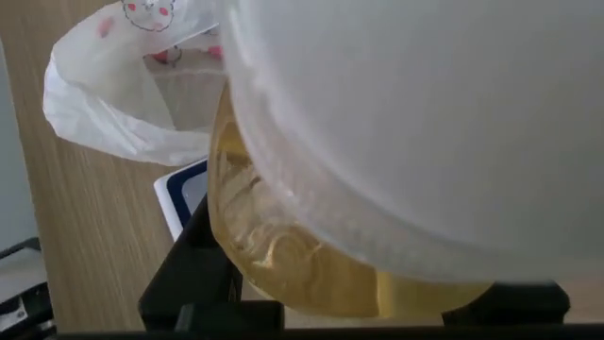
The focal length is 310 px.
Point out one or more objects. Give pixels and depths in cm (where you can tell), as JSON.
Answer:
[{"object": "white shopping bag", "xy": [132, 85], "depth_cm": 38.9}, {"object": "bottle", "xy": [378, 189]}, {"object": "scanner", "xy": [184, 193], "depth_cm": 30.8}]

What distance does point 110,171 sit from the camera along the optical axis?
0.357m

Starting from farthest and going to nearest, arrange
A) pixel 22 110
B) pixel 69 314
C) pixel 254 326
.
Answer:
pixel 22 110 → pixel 69 314 → pixel 254 326

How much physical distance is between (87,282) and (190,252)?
1.002 ft

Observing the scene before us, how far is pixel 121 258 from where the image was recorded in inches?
12.59

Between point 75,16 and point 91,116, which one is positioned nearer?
point 91,116

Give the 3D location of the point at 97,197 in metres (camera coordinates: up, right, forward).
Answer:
(-0.031, -0.227, 0.341)

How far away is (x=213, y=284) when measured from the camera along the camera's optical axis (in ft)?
0.243

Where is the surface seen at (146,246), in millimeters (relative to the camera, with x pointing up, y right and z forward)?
(-83, -165, 328)

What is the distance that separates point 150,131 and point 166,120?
0.089 meters

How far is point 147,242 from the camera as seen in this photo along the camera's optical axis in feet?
1.085

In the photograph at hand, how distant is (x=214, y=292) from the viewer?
0.073 metres

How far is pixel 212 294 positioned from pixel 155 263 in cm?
29.2

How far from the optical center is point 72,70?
0.327 metres

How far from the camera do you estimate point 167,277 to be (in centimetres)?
7.5

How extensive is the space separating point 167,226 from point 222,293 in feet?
0.979

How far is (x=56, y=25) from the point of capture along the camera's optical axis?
433 mm

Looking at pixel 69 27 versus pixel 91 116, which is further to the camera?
pixel 69 27
